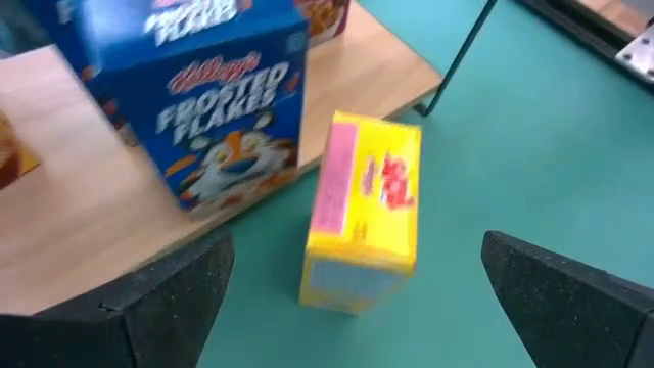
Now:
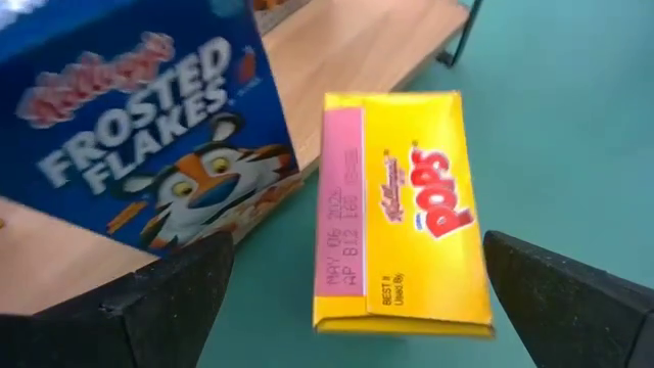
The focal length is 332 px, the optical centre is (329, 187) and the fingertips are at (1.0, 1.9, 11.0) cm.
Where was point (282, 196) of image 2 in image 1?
[279, 185]
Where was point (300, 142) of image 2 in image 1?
[304, 144]
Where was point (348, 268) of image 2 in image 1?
[334, 217]
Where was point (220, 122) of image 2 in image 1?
[263, 115]
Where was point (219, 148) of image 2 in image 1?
[255, 133]
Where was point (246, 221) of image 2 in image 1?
[250, 197]
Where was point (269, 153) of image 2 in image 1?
[283, 146]
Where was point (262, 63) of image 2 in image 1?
[300, 83]
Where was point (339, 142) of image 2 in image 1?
[339, 143]
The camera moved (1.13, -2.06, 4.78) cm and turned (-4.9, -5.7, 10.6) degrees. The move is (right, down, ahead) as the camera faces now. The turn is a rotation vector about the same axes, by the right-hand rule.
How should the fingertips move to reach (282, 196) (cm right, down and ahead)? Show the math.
Match in image 1: (279, 185)
Lens distortion: small
With the camera's turn undone = (279, 185) rotated by (4.9, 5.7, -10.6) degrees = (310, 163)
Disparity in y = 163 - 196 = -33 px
Pixels from centre = 163 - 187 = -24 px
Depth = (focal length × move down - pixels from centre × move ahead) / disparity = (332 × (-2.06) - (-24) × 4.78) / (-33) = (-683.92 - (-114.72)) / (-33) = -569.2 / (-33) = 17.2 cm
Right of the camera = (x - centre x) × depth / focal length = (282 - 329) × 17.2 / 332 = -2.4 cm
Down from the camera = (y - centre y) × depth / focal length = (196 - 187) × 17.2 / 332 = 0.5 cm
Offset = (right, down, depth) - fingertips = (-2.4, 0.5, 17.2) - (1.0, 1.9, 11.0) = (-3.4, -1.4, 6.2) cm
Would closing now pinch that exact spot? no
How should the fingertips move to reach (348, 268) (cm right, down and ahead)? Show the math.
Match in image 1: (334, 217)
Lens distortion: small
With the camera's turn undone = (334, 217) rotated by (4.9, 5.7, -10.6) degrees = (370, 184)
Disparity in y = 184 - 268 = -84 px
Pixels from centre = 184 - 187 = -3 px
Depth = (focal length × move down - pixels from centre × move ahead) / disparity = (332 × (-2.06) - (-3) × 4.78) / (-84) = (-683.92 - (-14.34)) / (-84) = -669.58 / (-84) = 8.0 cm
Right of the camera = (x - centre x) × depth / focal length = (348 - 329) × 8.0 / 332 = 0.5 cm
Down from the camera = (y - centre y) × depth / focal length = (268 - 187) × 8.0 / 332 = 2.0 cm
Offset = (right, down, depth) - fingertips = (0.5, 2.0, 8.0) - (1.0, 1.9, 11.0) = (-0.5, 0.1, -3.0) cm
Would closing now pinch that exact spot? maybe
